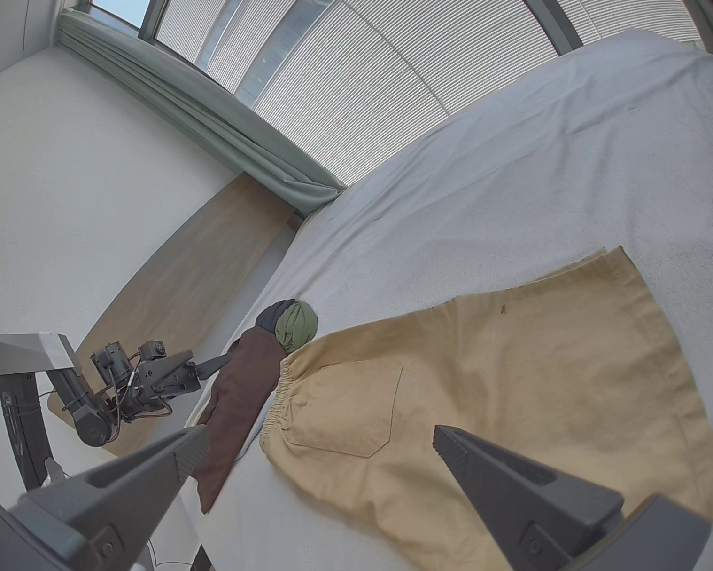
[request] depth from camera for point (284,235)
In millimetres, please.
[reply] 1332 millimetres
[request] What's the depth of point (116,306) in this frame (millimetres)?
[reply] 642 millimetres
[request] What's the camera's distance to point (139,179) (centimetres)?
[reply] 85.7 centimetres
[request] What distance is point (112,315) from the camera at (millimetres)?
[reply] 622 millimetres
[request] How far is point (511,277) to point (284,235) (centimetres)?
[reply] 124.8 centimetres
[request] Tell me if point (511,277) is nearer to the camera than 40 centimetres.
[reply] yes
